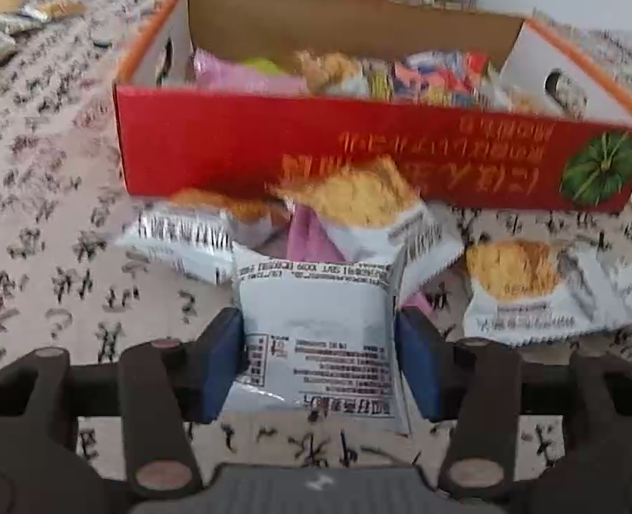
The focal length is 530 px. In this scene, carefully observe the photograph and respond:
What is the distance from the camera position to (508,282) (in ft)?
0.797

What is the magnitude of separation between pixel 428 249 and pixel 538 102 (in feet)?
0.833

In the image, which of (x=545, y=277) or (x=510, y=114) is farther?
(x=510, y=114)

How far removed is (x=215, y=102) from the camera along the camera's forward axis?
0.832ft

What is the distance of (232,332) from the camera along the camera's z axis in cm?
12.9

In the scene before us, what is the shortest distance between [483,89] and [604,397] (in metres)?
0.288

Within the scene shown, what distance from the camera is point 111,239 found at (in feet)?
0.870

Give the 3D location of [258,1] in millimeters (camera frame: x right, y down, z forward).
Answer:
(-51, -223, 431)

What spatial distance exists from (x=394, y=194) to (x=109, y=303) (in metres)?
0.140

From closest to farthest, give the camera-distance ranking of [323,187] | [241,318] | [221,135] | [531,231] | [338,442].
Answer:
[241,318]
[338,442]
[323,187]
[221,135]
[531,231]

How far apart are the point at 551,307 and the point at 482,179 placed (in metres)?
0.098

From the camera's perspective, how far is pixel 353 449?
0.193 m

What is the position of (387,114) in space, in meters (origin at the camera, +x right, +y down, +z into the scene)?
(0.037, -0.072, 0.264)

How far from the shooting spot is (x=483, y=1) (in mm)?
1933

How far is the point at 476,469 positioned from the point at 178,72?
1.325ft

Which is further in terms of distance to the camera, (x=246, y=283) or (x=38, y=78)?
(x=38, y=78)

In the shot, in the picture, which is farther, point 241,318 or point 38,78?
point 38,78

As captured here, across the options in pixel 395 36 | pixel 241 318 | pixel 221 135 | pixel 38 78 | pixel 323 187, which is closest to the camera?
pixel 241 318

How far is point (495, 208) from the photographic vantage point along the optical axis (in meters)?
0.317

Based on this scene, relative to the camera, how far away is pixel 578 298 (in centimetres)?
23.6

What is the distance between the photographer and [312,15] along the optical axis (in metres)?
0.442

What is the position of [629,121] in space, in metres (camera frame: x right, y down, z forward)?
(0.215, -0.087, 0.312)

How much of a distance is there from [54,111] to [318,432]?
0.312 meters
